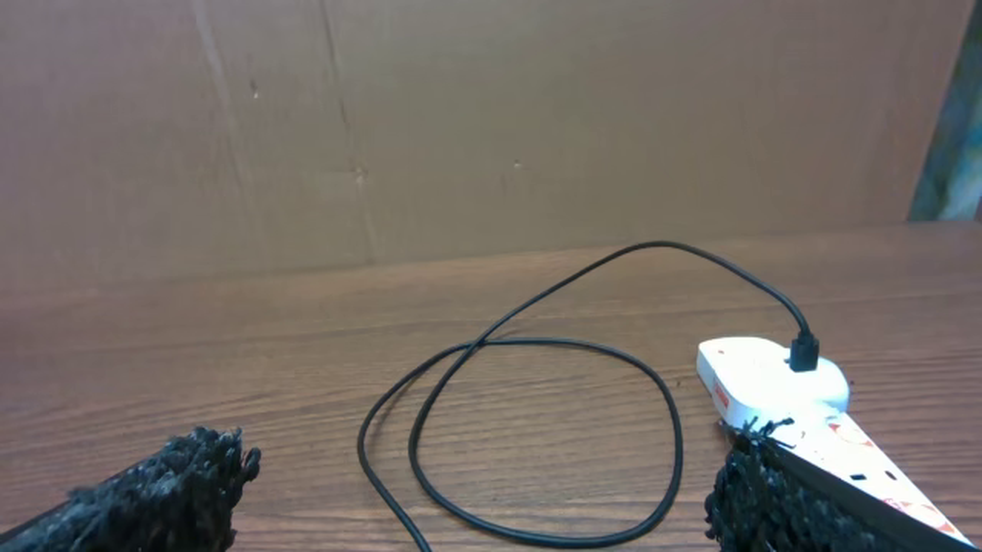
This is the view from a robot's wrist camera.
Is the black plug farther from the right or left edge of the photo? -> Left
Suppose a robot must pull the white multi-outlet power strip, not push it, so it ends up further off-centre in the image. Which side of the white multi-outlet power strip should the gripper hold, left or right? -> Right
Is nudging the white multi-outlet power strip to the left in the camera frame the way to close the gap between it and the gripper? -> Yes
If the black plug were removed, would the number of items to the left of the gripper, from the camera's view, go down? -> No
